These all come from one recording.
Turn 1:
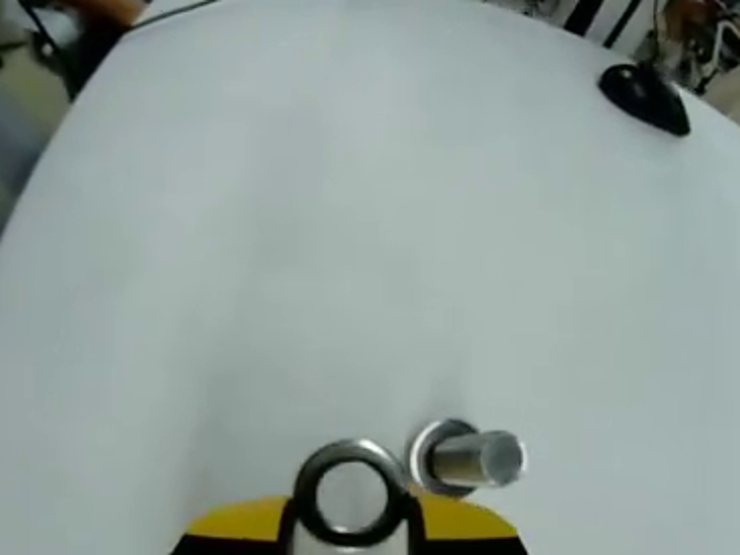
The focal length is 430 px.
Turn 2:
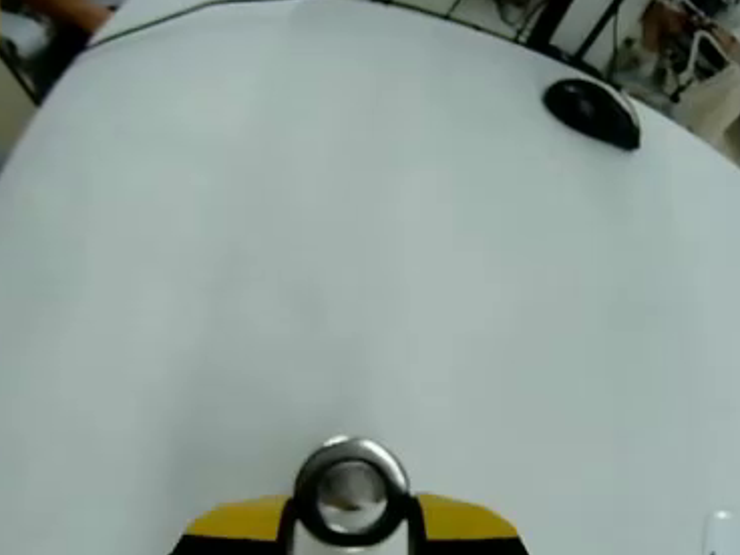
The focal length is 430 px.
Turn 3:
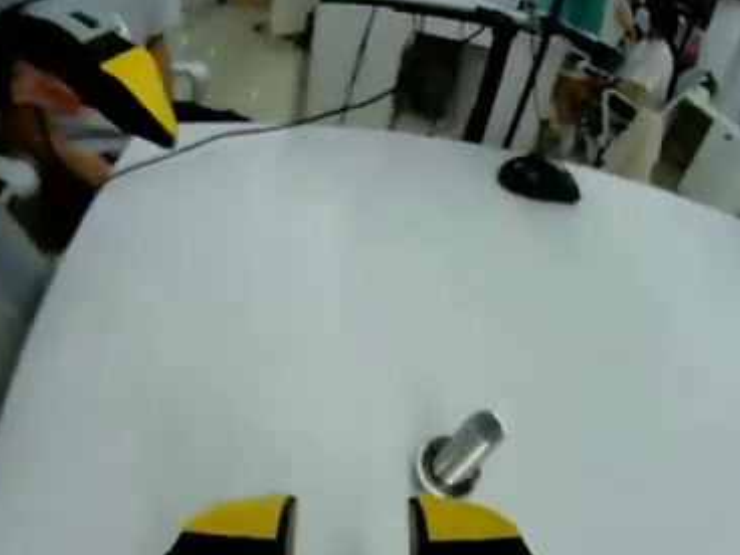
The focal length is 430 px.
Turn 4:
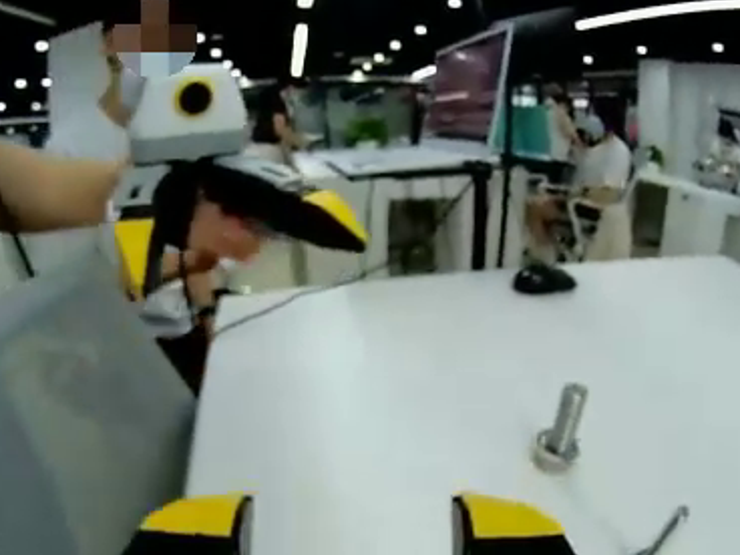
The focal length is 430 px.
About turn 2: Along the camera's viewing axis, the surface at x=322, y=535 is 0.11 m out.
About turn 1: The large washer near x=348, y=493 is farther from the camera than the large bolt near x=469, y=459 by 0.04 m.
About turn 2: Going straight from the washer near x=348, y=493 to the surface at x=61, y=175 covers 0.26 m.
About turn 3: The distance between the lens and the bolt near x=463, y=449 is 0.18 m.
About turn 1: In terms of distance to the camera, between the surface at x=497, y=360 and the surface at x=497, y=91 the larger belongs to the surface at x=497, y=91.
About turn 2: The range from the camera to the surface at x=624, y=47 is 1.63 m.
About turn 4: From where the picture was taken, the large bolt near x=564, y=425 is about 0.27 m away.
